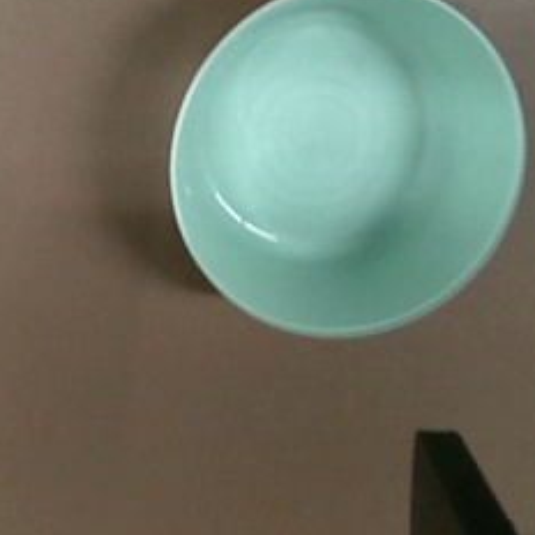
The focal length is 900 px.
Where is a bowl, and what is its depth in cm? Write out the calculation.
Position in the image: (347, 148)
Edges: (171, 157), (524, 157)
Size in the image = 524 − 171 = 353 px
Actual size ≈ 11.8 cm
Depth = focal length × actual size ÷ size in the image = 900 × 11.8 ÷ 353 = 30.1 cm
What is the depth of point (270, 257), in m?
0.333
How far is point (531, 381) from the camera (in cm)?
37.2
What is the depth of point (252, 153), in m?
0.328
